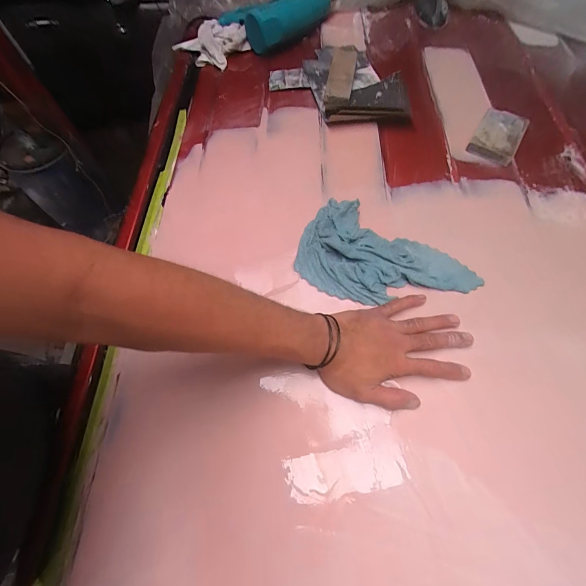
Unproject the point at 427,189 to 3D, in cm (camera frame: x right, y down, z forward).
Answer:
(22.0, -17.0, 48.1)

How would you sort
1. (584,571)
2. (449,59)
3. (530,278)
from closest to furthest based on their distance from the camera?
1. (584,571)
2. (530,278)
3. (449,59)

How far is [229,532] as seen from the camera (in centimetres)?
32.6

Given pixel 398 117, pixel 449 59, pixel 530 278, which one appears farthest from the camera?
pixel 449 59

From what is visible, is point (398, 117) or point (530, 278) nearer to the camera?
point (530, 278)

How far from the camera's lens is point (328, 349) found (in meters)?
0.330

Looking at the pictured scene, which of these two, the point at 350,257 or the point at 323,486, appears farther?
the point at 350,257

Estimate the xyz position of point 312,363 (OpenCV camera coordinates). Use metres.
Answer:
(0.022, 0.078, 0.327)

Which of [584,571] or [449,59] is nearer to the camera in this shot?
[584,571]

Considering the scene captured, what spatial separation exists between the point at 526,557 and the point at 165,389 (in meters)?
0.447

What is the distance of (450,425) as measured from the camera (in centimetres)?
34.9

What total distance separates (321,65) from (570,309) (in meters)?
0.630

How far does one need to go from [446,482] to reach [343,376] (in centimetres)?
16.1

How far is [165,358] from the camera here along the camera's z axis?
1.335 feet

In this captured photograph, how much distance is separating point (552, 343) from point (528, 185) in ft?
0.849

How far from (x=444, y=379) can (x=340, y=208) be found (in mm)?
270

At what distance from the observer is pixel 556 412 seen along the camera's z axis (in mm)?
362

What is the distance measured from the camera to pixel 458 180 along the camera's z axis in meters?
0.485

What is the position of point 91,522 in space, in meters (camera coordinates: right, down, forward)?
(-0.233, 0.266, 0.340)

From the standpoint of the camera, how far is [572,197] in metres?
0.470

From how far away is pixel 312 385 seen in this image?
36.7 centimetres

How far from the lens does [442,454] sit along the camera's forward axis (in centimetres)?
33.9

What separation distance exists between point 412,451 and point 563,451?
179 mm
